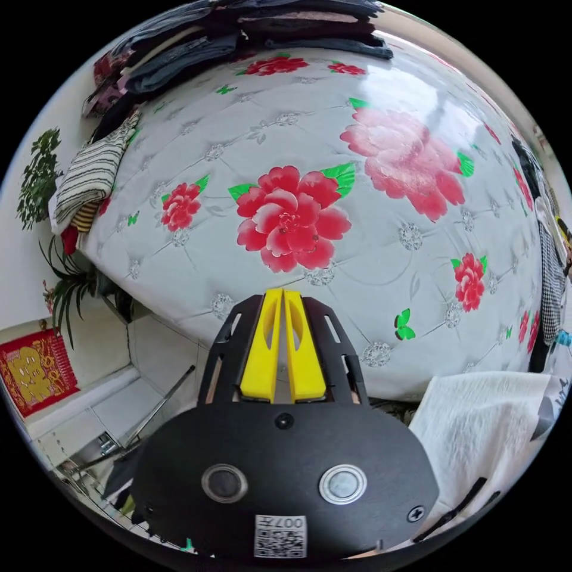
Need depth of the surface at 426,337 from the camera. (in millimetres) The surface at 426,337 sits about 159mm away.
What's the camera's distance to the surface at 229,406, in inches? Its depth is about 1.9in.
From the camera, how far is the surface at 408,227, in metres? Approximately 0.160m.
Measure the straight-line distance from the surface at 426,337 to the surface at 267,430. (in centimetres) Somewhere around 21.2cm.
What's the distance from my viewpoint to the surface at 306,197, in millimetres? Somewhere near 174mm.
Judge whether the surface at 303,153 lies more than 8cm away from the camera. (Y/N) Y
